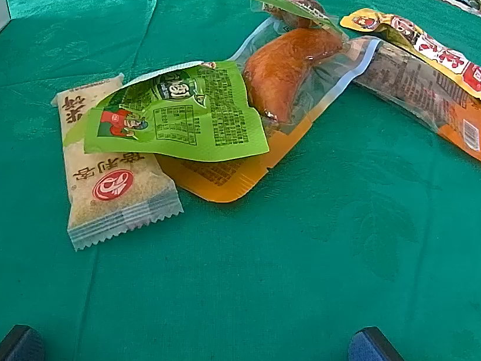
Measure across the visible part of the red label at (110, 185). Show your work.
Actual span ≈ 1.6 cm
Edge pixels: (94, 197), (131, 172)
Span in the image = √((131 - 94)² + (197 - 172)²) = 45 px
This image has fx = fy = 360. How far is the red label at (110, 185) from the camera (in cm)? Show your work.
Distance = focal length · actual span / span in the image = 360 · 1.6 / 45 = 12.8 cm
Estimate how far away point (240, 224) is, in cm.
13.7
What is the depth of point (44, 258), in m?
0.129
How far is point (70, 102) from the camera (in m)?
0.166
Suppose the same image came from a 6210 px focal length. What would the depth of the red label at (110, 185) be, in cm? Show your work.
Distance = focal length · actual span / span in the image = 6210 · 1.6 / 45 = 220.8 cm
